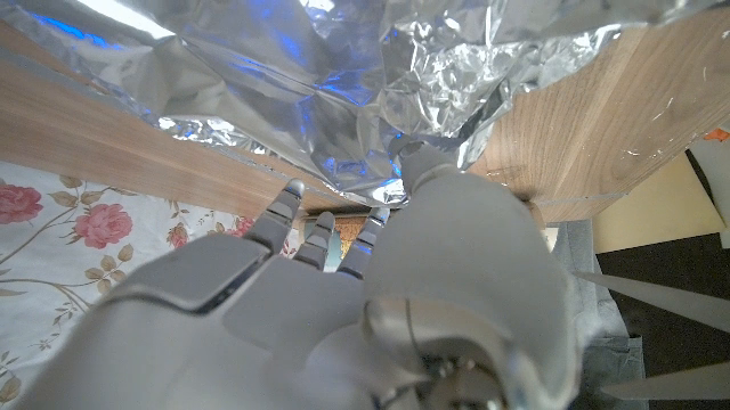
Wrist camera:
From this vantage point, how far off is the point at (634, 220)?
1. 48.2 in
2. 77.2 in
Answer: 1. 48.2 in
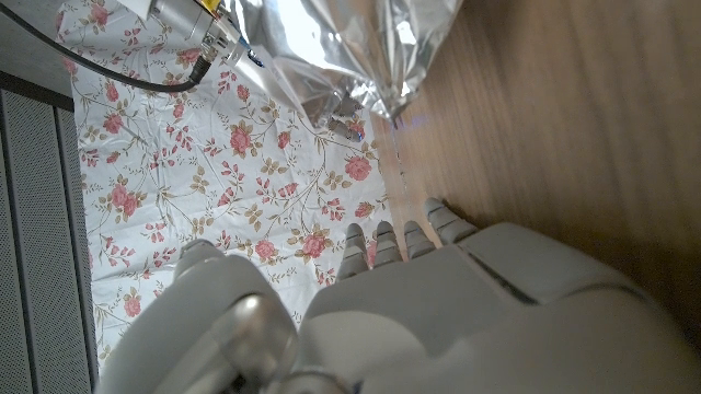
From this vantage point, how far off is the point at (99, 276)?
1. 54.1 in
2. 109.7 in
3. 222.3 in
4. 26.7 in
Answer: 4. 26.7 in
